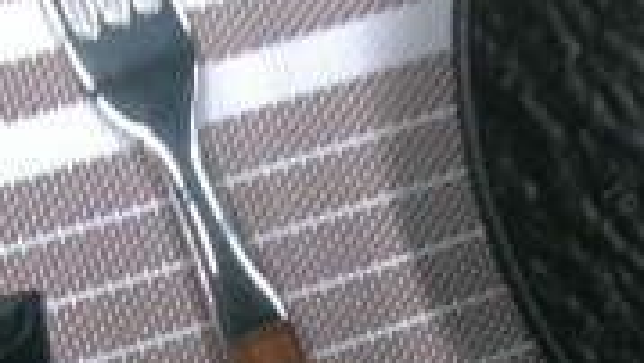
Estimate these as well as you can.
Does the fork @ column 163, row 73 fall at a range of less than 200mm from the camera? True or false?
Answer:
true
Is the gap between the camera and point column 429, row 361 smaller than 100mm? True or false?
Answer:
false
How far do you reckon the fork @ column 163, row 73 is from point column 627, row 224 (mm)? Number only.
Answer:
95
